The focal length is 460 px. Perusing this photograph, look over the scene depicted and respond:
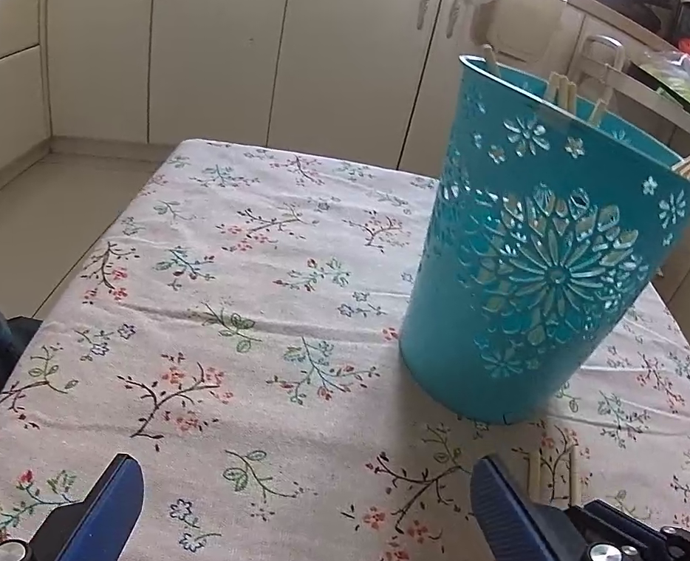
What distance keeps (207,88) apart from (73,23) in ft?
1.59

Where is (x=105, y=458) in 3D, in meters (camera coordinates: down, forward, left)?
(0.073, 0.160, 0.100)

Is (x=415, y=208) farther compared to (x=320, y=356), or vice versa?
(x=415, y=208)

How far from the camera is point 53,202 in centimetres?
106.6

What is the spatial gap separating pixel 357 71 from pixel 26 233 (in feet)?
3.09

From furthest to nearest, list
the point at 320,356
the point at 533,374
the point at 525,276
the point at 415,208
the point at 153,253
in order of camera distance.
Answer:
the point at 415,208
the point at 153,253
the point at 320,356
the point at 533,374
the point at 525,276

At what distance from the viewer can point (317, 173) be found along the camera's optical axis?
0.42 m

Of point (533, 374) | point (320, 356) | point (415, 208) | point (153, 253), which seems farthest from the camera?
point (415, 208)

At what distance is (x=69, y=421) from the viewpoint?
0.17 metres

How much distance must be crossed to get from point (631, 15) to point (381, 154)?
1052 mm

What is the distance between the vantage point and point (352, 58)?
1.09m

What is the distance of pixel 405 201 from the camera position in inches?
16.30

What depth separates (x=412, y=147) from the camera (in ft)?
4.02

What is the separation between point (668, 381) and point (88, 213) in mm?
1232

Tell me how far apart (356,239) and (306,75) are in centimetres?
94.3

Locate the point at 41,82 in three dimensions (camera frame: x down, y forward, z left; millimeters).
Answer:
(-657, 1092, 916)

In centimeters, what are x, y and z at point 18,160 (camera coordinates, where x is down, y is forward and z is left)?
(-40.7, 111.0, 98.5)

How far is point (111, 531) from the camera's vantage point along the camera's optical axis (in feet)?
0.27

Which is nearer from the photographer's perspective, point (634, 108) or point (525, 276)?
point (525, 276)

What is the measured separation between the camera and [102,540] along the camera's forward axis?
76mm

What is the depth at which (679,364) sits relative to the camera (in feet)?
1.03

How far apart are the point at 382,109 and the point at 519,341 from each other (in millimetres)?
1089

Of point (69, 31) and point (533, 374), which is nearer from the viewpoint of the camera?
point (533, 374)
